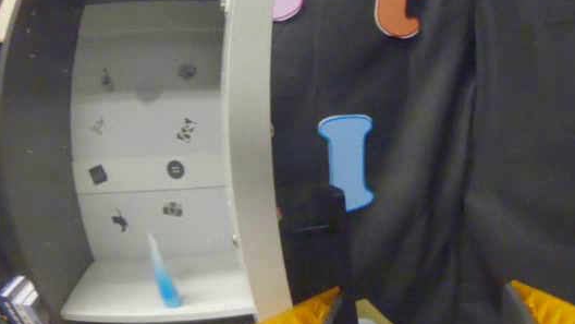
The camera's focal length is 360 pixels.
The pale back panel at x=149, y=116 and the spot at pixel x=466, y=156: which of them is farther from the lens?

spot at pixel x=466, y=156

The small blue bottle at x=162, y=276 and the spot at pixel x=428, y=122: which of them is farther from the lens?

spot at pixel x=428, y=122

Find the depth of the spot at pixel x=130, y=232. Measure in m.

0.730

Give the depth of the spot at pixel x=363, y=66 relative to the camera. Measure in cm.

111.8

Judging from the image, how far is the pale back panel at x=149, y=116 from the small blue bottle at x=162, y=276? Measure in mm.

382

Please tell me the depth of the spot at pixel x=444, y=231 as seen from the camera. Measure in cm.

126.1

